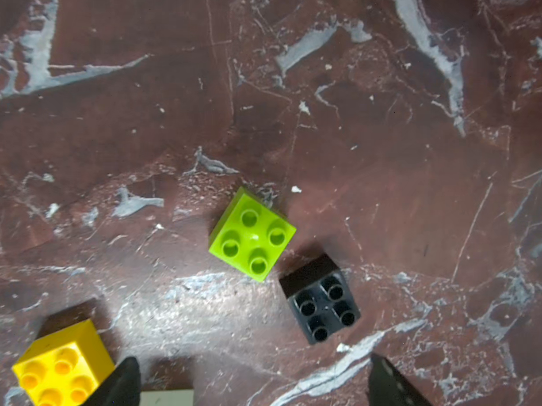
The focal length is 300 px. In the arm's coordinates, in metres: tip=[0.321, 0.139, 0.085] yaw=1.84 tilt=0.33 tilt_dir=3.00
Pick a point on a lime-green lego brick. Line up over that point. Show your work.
Lime-green lego brick: pixel (253, 234)
Spot straight below the gripper: (238, 274)
Offset right in the image ≈ 0.006 m
Offset up in the image ≈ 0.028 m
Image right, in the arm's axes = (cos(yaw), sin(yaw)) = (cos(1.84), sin(1.84)) = (-0.266, 0.964)
Image up, in the arm's axes = (-sin(yaw), cos(yaw)) = (-0.964, -0.266)
Move = offset right × image right + offset up × image up = 0.006 × (-0.266, 0.964) + 0.028 × (-0.964, -0.266) = (-0.029, -0.002) m
Goal = tip + move = (0.321, 0.139) + (-0.029, -0.002) = (0.292, 0.137) m
Distance to move = √((-0.029)² + (-0.002)²) = 0.029 m
Already lined up (within 0.02 m)? 0.029 ≥ 0.02, so no
